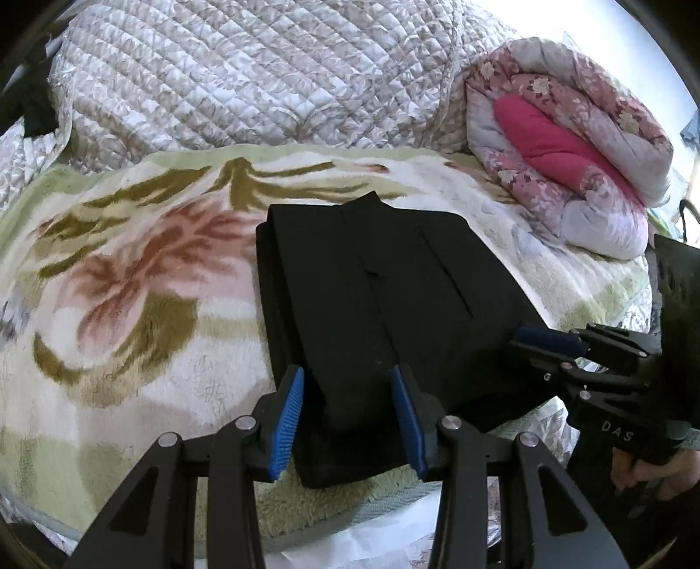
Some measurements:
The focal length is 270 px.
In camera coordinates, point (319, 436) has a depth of 110 millimetres.
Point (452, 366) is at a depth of 139 millimetres.
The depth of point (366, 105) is 406 millimetres.
